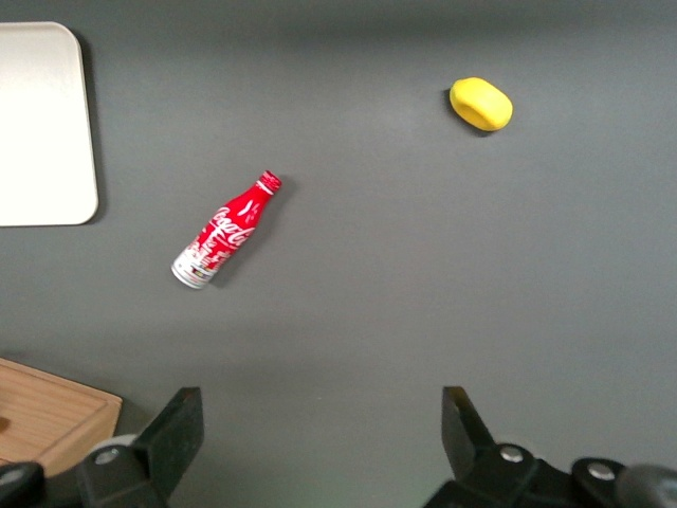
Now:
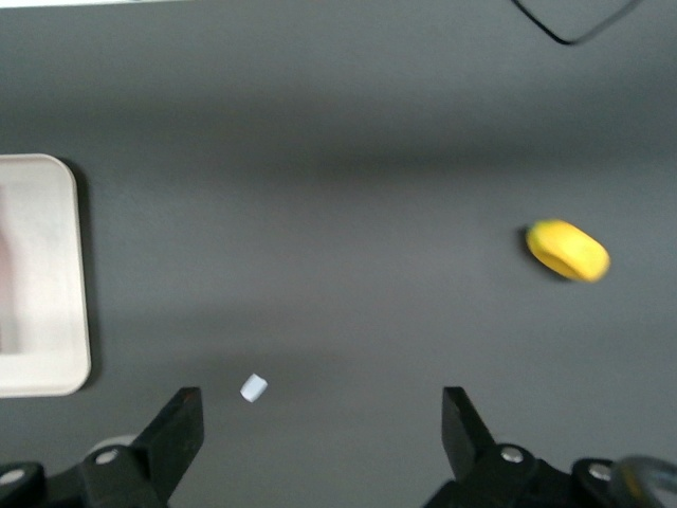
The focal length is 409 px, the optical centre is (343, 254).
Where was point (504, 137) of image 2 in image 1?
[435, 10]
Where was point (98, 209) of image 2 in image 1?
[101, 72]
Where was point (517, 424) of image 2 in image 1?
[443, 258]
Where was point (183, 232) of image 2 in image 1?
[169, 92]
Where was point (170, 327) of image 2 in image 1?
[161, 172]
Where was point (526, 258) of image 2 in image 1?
[450, 115]
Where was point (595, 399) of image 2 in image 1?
[508, 238]
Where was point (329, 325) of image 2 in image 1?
[288, 171]
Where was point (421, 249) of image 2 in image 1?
[364, 107]
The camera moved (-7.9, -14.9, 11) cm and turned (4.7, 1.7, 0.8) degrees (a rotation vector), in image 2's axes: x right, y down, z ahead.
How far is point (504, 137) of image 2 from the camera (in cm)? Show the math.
Match in image 1: (435, 10)
Lens distortion: small
With the camera's turn undone = (435, 10) rotated by (-4.7, -1.7, -0.8) degrees = (416, 54)
Disparity in x = 416 − 504 = -88 px
Pixels from centre = 416 − 343 = 73 px
Depth = (focal length × move right − pixels from centre × move ahead) ÷ disparity = (409 × (-7.9) − 73 × 11) ÷ (-88) = (-3231.1 − 803) ÷ (-88) = -4034.1 ÷ (-88) = 45.8 cm
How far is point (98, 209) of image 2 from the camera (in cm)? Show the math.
Match in image 1: (101, 72)
Lens distortion: small
With the camera's turn undone = (101, 72) rotated by (-4.7, -1.7, -0.8) degrees = (90, 111)
Disparity in y = 111 − 209 = -98 px
Pixels from centre = 111 − 254 = -143 px
Depth = (focal length × move down − pixels from centre × move ahead) ÷ disparity = (409 × (-14.9) − (-143) × 11) ÷ (-98) = (-6094.1 − (-1573)) ÷ (-98) = -4521.1 ÷ (-98) = 46.1 cm
